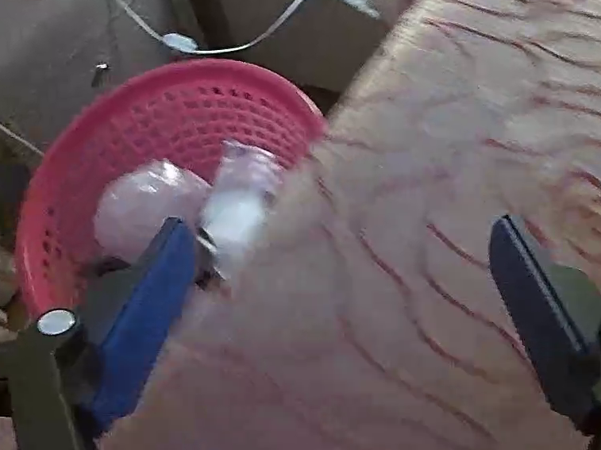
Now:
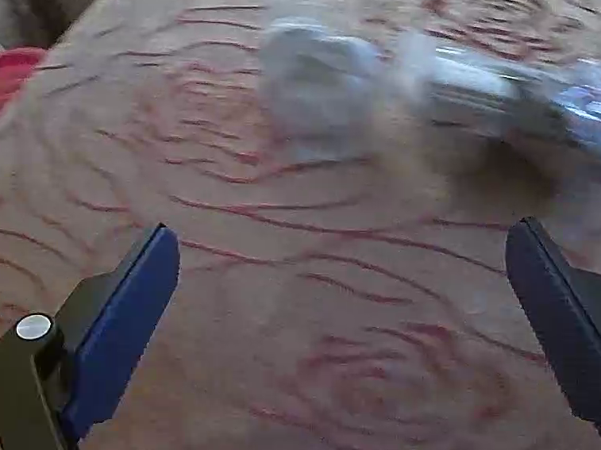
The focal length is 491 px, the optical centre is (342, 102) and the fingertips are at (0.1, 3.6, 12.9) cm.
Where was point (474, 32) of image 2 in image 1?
out of view
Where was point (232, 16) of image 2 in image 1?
[599, 104]
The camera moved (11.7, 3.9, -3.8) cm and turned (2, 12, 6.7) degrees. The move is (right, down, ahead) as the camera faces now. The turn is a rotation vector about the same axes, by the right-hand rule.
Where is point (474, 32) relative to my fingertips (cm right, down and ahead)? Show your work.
Match in image 1: out of view, so can't triangulate
Estimated depth ≈ 21.6 cm
Right of the camera ≈ 6.0 cm
Down from the camera ≈ -3.2 cm
From the fingertips = (right, down, depth) - fingertips = (6.0, -3.2, 21.6) - (0.1, 3.6, 12.9) = (5.9, -6.8, 8.7) cm
Is that point where the fingertips would close? no
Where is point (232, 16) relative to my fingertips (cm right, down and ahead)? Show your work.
Match in image 1: (599, 104)
Lens distortion: too large to triangulate
Estimated depth ≈ 23.2 cm
Right of the camera ≈ -5.4 cm
Down from the camera ≈ -4.2 cm
From the fingertips = (right, down, depth) - fingertips = (-5.4, -4.2, 23.2) - (0.1, 3.6, 12.9) = (-5.5, -7.8, 10.3) cm
Is that point where the fingertips would close? no
